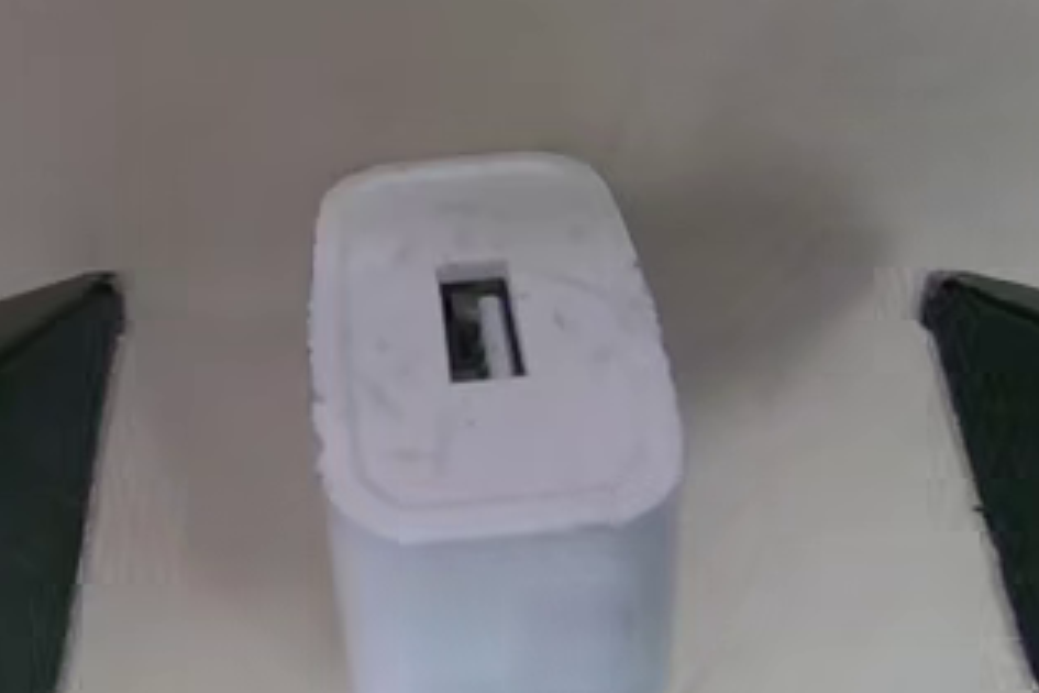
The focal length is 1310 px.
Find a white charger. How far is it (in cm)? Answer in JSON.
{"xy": [493, 509], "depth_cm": 8.1}
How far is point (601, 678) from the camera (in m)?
0.09
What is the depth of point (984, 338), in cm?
9.3
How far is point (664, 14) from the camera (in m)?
0.10
